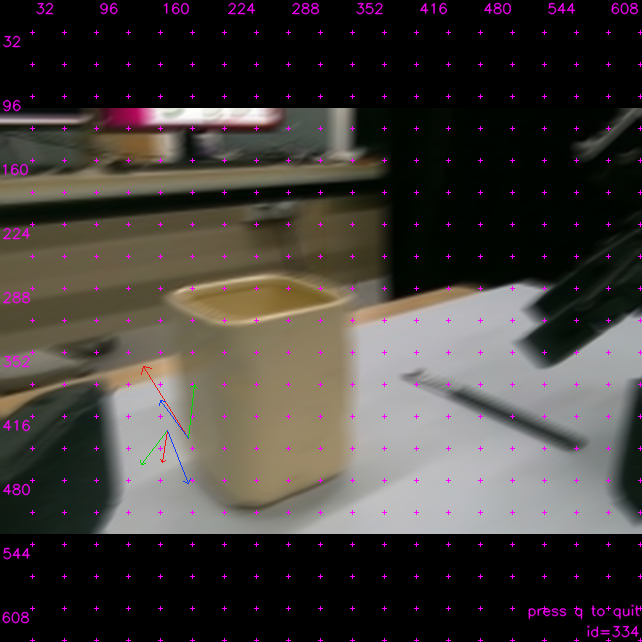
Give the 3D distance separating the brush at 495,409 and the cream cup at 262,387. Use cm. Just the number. 20.4
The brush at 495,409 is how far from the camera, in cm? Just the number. 38.0
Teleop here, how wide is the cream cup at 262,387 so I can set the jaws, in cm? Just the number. 9.3
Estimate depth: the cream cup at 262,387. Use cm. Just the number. 25.2
